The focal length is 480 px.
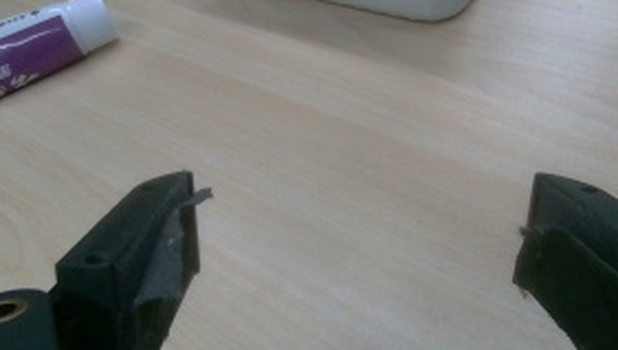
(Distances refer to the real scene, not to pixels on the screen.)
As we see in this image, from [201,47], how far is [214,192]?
107 mm

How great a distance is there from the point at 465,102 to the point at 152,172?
14.3 cm

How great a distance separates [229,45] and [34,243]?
5.50 inches

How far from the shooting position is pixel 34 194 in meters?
0.21

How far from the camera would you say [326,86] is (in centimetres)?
23.3

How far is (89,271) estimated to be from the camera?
0.211 ft

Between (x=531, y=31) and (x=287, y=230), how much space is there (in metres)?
0.16

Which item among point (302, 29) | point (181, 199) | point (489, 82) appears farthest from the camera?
point (302, 29)

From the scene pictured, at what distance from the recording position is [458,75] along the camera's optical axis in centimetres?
22.6

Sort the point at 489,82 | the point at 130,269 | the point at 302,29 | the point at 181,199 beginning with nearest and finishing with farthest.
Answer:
1. the point at 130,269
2. the point at 181,199
3. the point at 489,82
4. the point at 302,29

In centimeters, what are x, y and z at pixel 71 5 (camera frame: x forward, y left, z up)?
(25.9, 12.9, 9.2)

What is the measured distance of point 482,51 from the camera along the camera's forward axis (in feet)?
0.77

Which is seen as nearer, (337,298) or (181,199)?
(181,199)

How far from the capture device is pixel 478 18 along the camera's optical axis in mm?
253

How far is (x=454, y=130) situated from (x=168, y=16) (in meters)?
0.19

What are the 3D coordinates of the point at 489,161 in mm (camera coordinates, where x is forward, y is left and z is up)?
(192, -73, 5)

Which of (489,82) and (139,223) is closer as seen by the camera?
(139,223)

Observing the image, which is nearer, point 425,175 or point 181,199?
point 181,199

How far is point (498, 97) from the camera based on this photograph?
214 mm

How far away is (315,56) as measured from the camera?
0.25 m

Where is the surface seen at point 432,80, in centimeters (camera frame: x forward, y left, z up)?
(22.6, -5.9, 4.5)

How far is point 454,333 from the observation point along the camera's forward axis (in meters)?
0.15

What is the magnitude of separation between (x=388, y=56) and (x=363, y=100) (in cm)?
3.5
